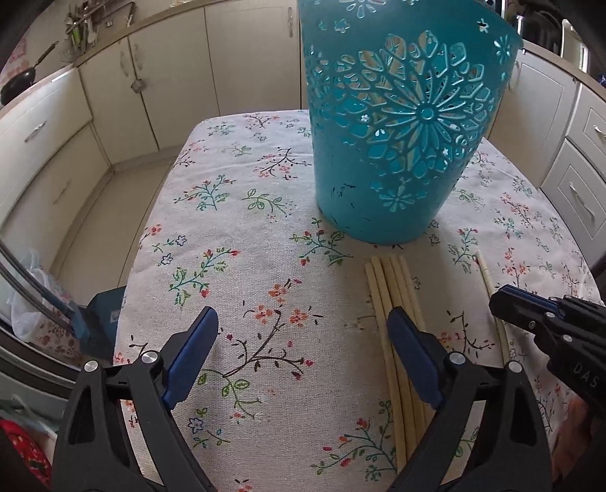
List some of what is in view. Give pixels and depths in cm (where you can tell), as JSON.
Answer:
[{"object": "floral tablecloth", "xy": [246, 235], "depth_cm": 16.3}, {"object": "pan", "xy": [19, 83]}, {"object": "teal perforated plastic bin", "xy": [401, 125], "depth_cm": 8.5}]

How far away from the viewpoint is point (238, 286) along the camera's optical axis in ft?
0.453

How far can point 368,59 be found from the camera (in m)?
0.068

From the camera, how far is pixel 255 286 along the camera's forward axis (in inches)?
5.45

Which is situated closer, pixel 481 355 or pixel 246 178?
pixel 481 355

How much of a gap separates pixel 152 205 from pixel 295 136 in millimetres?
860

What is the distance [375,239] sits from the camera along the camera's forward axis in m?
0.155

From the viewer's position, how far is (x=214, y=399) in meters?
0.095

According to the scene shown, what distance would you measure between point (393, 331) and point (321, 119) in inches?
4.56

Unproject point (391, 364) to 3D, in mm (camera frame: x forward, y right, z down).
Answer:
(107, 49, 64)

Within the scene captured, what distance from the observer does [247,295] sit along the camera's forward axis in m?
0.135

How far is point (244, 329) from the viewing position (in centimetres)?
12.1

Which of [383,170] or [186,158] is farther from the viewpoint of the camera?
[186,158]

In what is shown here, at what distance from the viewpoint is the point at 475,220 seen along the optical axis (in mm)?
174

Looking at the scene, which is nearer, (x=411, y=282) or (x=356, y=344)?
(x=356, y=344)

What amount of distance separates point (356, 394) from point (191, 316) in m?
0.103

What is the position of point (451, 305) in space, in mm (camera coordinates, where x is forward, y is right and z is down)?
(127, 99, 39)

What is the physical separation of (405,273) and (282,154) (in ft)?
0.538
